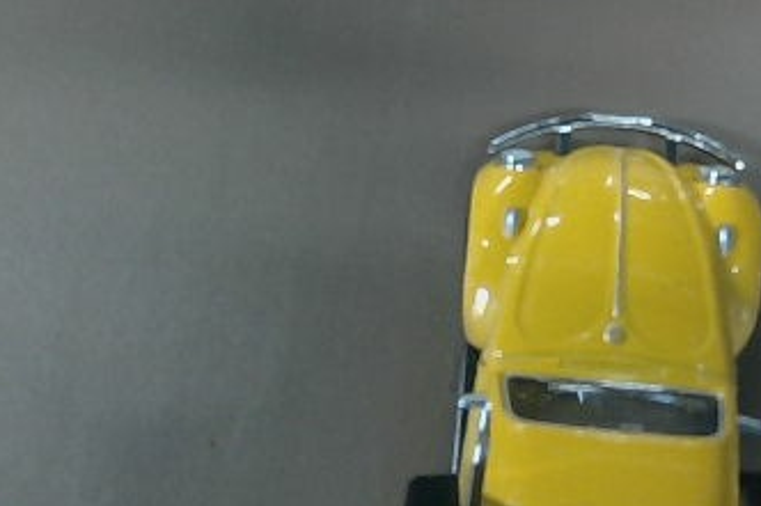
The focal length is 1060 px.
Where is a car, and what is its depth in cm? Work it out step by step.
Position in the image: (613, 264)
Endpoints: (460, 408), (739, 421)
Size in the image = √((739 − 460)² + (421 − 408)²) = 279 px
Real size ≈ 3.8 cm
Depth = focal length × real size ÷ size in the image = 1060 × 3.8 ÷ 279 = 14.4 cm
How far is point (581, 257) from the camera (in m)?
0.150
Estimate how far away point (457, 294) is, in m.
0.192
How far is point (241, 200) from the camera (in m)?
0.196
